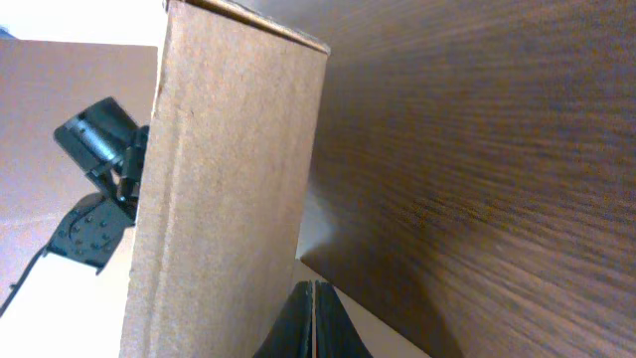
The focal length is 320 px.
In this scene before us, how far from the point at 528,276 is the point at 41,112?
0.903 m

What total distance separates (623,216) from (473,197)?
0.150 ft

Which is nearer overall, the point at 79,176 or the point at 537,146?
the point at 537,146

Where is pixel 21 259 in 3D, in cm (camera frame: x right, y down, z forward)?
(-62.1, 17.2, 67.5)

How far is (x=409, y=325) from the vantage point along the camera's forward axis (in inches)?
6.69

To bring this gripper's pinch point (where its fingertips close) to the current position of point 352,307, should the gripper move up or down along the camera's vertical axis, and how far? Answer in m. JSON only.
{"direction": "down", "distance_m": 0.052}

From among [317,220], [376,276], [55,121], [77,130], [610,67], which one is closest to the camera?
[610,67]

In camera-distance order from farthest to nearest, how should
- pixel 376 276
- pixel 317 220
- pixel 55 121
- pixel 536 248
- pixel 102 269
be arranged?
pixel 55 121 → pixel 102 269 → pixel 317 220 → pixel 376 276 → pixel 536 248

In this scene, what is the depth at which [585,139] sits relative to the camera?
0.090 m

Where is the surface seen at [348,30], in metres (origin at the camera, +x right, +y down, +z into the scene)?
(0.019, -0.085, 0.186)

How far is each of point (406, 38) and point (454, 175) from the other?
0.217ft

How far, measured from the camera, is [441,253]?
5.65 inches

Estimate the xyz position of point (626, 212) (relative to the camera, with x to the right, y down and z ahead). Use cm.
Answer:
(8.2, 0.9, 8.4)

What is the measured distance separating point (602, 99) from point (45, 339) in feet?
1.568

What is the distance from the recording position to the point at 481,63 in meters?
0.115

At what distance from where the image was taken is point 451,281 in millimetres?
141

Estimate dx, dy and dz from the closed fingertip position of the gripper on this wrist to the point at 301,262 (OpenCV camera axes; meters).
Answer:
(-0.012, 0.042, 0.201)

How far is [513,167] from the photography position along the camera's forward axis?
0.362 ft

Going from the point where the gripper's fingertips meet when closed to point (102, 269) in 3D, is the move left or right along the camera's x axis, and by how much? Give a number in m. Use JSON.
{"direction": "left", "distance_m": 0.229}

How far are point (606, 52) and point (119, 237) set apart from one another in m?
0.398

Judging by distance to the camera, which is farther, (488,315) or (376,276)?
(376,276)

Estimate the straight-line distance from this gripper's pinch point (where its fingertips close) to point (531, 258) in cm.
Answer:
7.5

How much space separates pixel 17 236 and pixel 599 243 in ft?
3.027

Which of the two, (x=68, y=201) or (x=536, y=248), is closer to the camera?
(x=536, y=248)

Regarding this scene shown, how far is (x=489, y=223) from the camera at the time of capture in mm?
121

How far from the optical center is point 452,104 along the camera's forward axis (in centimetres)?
12.9

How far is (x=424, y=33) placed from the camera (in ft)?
0.448
